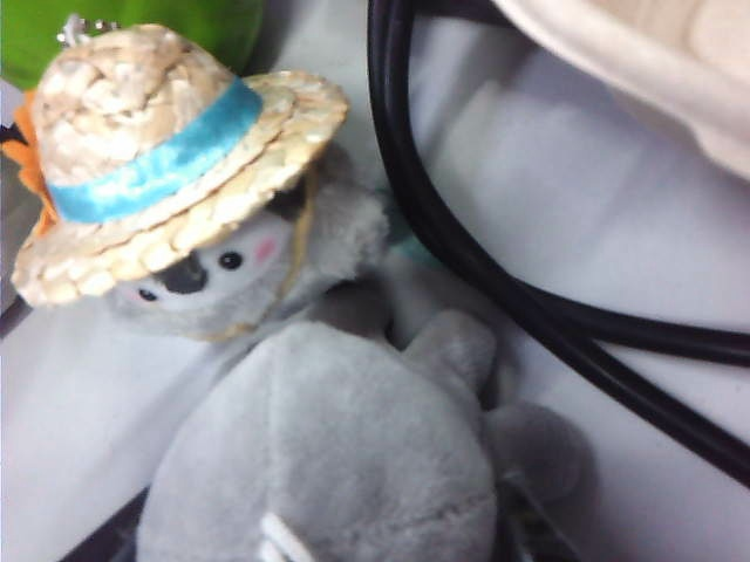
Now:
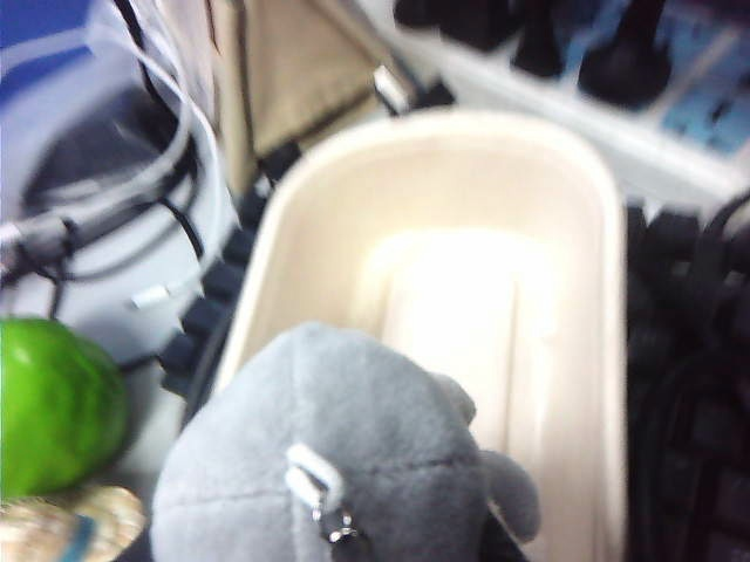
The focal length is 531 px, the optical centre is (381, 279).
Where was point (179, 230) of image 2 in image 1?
out of view
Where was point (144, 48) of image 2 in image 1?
out of view
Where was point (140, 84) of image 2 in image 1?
out of view
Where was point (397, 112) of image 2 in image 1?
out of view
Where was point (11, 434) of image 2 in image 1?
out of view
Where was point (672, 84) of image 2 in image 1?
out of view
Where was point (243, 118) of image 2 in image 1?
out of view
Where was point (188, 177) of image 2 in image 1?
out of view
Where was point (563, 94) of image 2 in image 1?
out of view
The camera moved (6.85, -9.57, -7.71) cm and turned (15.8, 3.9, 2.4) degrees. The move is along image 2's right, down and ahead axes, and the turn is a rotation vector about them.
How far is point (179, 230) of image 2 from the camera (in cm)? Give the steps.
Match in image 1: out of view, so can't triangulate
Depth by eye ≈ 32.1 cm
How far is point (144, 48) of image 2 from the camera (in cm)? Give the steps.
Match in image 1: out of view, so can't triangulate
Depth by eye ≈ 31.6 cm
